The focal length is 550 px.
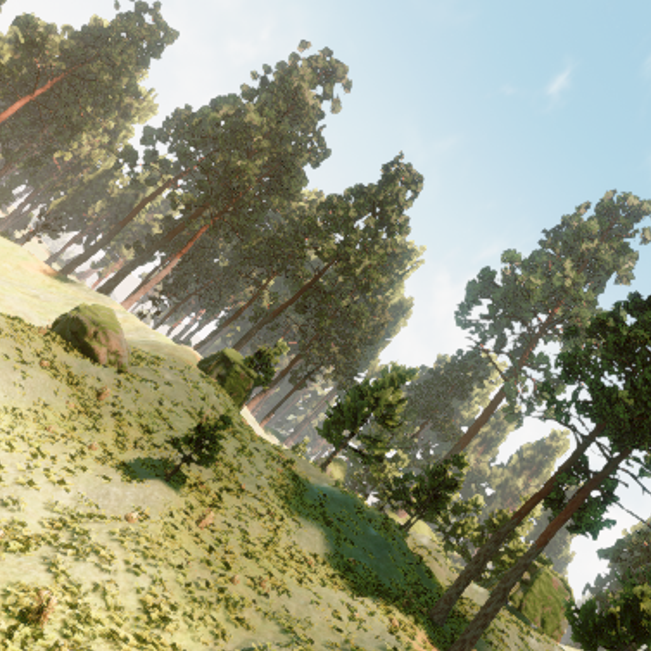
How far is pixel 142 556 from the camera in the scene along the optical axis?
57.3 ft

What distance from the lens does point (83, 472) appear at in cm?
2077

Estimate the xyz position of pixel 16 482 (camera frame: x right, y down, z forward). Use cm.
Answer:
(-1012, 522, 1864)

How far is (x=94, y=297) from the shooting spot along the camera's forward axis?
56.9 meters

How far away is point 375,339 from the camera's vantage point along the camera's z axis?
6929 centimetres

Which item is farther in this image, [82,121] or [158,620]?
[82,121]

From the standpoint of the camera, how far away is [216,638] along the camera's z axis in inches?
621

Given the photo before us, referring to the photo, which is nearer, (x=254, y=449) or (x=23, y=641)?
(x=23, y=641)

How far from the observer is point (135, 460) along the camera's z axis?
23999mm

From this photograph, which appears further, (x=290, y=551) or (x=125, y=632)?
(x=290, y=551)

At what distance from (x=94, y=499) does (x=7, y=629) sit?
7.21m

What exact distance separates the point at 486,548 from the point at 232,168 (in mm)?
45314

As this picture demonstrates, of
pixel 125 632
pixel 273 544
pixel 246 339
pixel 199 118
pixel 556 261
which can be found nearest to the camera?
pixel 125 632

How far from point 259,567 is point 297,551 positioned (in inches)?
144

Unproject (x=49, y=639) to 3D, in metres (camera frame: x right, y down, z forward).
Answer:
(-6.31, 7.25, 12.82)

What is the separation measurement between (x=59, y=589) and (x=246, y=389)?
2739cm

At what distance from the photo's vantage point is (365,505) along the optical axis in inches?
1304

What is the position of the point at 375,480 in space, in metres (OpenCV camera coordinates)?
(5.65, 17.01, 59.40)

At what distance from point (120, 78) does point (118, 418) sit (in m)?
56.0

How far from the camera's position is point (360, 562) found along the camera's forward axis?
2671 cm

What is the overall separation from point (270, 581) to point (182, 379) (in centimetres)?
1737

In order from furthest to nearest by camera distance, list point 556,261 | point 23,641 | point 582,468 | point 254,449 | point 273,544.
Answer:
point 556,261, point 254,449, point 582,468, point 273,544, point 23,641

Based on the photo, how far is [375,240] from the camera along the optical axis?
59.0m
